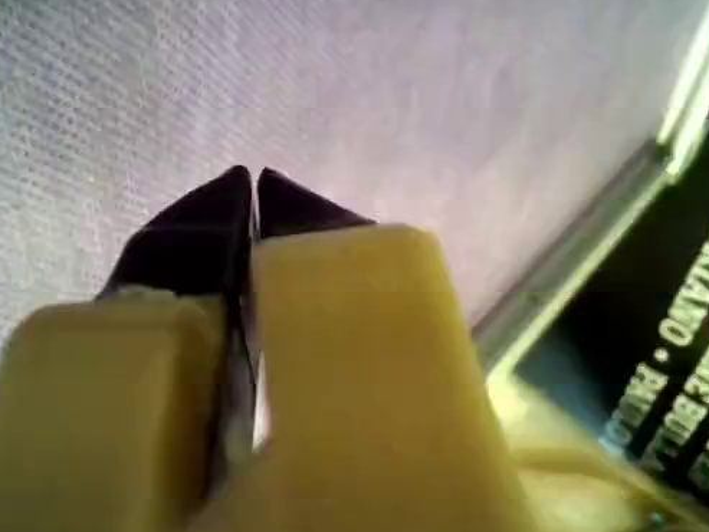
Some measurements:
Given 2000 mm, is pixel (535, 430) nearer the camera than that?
yes
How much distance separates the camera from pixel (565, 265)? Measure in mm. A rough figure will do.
469 mm
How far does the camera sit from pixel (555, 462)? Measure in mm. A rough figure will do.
684 mm
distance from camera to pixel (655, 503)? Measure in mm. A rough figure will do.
676 mm
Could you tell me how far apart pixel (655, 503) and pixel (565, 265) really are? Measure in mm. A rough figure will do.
335 mm
